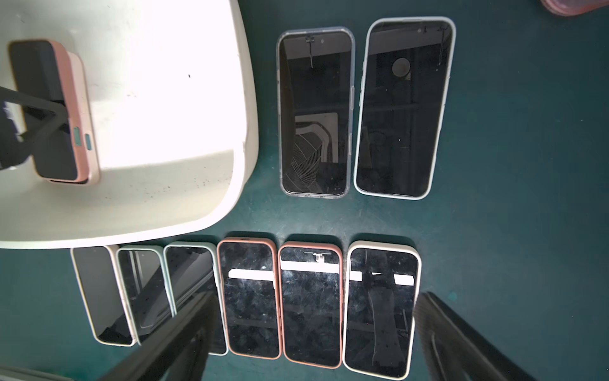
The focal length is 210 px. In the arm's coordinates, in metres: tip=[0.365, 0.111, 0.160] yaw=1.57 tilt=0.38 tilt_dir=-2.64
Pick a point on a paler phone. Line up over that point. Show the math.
Paler phone: pixel (86, 109)
Spot straight below the gripper: (335, 216)
Gap right in the picture ≈ -0.306 m
Gap up in the picture ≈ 0.113 m
Picture right, in the arm's axes = (cos(yaw), sin(yaw)) = (cos(1.57), sin(1.57)) = (0.001, 1.000)
Picture up, in the arm's axes = (-sin(yaw), cos(yaw)) = (-1.000, 0.001)
Move = gap right × picture right + gap up × picture up = -0.306 × (0.001, 1.000) + 0.113 × (-1.000, 0.001) = (-0.113, -0.306) m
Target = tip + move = (0.365, 0.111) + (-0.113, -0.306) = (0.252, -0.195) m
Distance to move = √((-0.113)² + (-0.306)²) = 0.326 m
Lined up already (within 0.02 m)? 0.326 ≥ 0.02, so no
